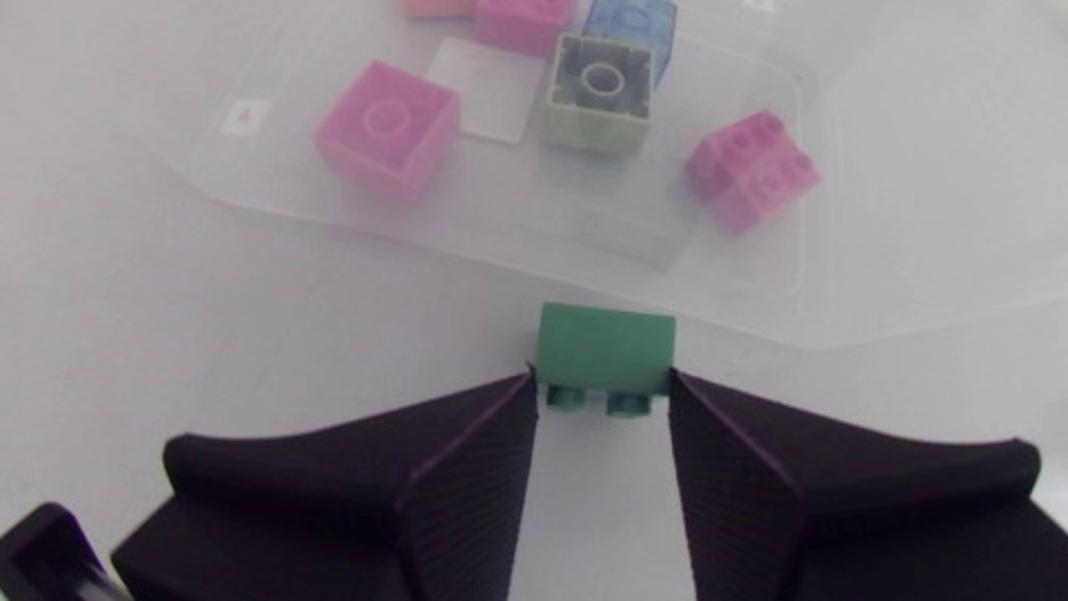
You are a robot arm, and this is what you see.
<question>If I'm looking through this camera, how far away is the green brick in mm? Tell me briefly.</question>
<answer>Approximately 112 mm.</answer>
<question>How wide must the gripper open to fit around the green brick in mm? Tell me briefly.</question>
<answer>Close to 19 mm.</answer>
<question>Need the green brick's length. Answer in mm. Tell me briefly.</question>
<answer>Probably 31 mm.</answer>
